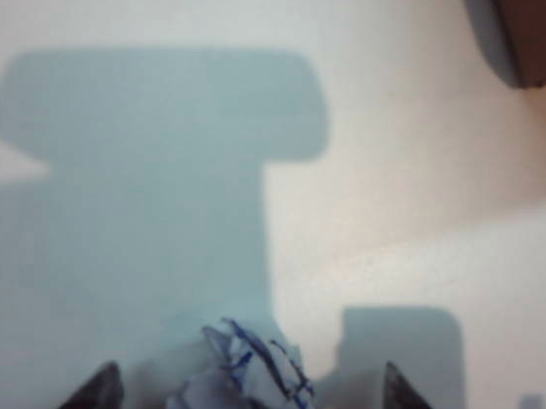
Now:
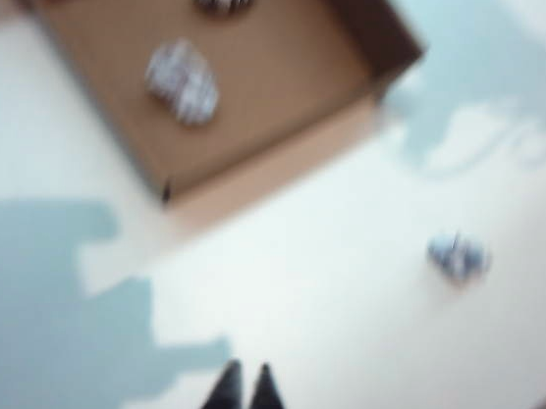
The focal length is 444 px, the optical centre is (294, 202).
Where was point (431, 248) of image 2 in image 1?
out of view
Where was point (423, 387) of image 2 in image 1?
out of view
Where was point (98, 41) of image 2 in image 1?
out of view
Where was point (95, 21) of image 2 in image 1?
out of view
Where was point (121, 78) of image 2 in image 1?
out of view
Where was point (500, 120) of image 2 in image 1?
out of view
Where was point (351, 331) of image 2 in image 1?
out of view
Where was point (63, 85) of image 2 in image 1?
out of view
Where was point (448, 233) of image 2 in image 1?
out of view
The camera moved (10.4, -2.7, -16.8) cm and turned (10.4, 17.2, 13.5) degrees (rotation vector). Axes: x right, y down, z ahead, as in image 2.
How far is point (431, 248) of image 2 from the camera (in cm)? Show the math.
Match in image 1: out of view, so can't triangulate
Estimated depth ≈ 35.2 cm
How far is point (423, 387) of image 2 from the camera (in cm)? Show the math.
Match in image 1: out of view, so can't triangulate
Estimated depth ≈ 32.8 cm
